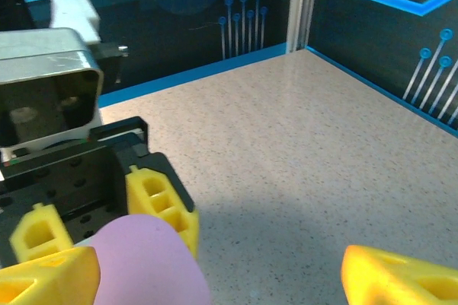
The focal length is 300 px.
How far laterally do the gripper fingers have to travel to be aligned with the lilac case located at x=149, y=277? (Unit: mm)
25 millimeters to the left.

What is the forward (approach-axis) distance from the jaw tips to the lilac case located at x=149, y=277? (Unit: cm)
Approx. 0.8 centimeters.

